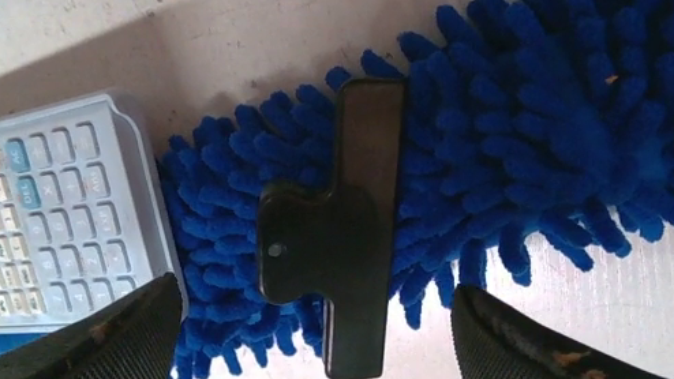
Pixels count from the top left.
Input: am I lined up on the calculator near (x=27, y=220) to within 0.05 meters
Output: No.
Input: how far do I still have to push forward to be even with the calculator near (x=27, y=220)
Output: 4.1 centimeters.
